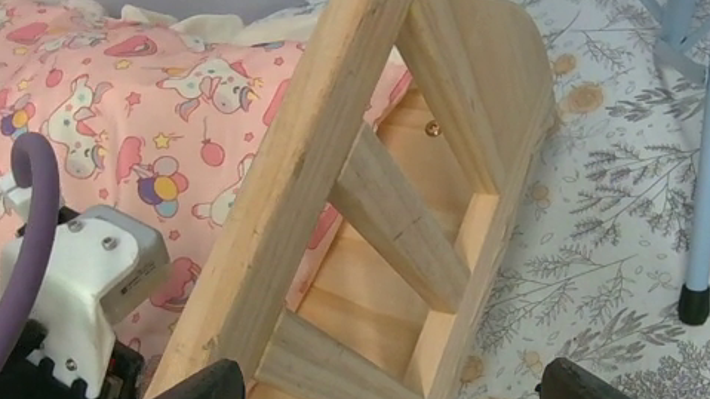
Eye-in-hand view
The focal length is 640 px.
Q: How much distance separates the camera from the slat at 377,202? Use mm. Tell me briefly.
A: Close to 247mm.
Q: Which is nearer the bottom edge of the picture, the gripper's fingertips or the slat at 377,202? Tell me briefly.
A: The gripper's fingertips are closer to the bottom edge than the slat at 377,202.
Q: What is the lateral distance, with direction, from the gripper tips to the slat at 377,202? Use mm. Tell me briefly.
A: Probably 6mm left.
